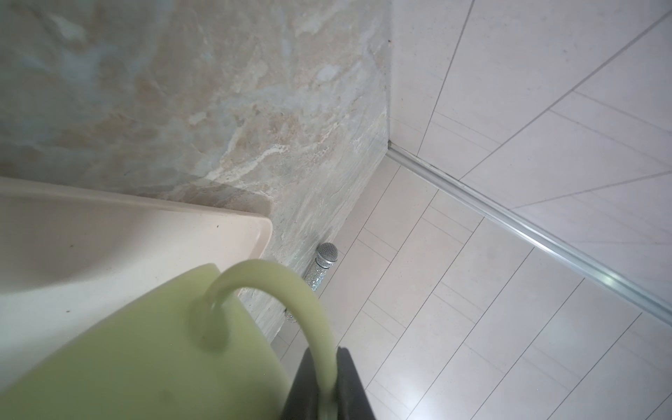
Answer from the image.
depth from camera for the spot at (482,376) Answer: 23.8 inches
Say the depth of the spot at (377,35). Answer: 9.5 inches
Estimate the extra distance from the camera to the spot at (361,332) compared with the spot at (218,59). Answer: 22.4 inches
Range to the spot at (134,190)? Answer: 4.6 inches
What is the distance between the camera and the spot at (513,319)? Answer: 23.3 inches
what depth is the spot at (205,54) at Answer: 4.4 inches
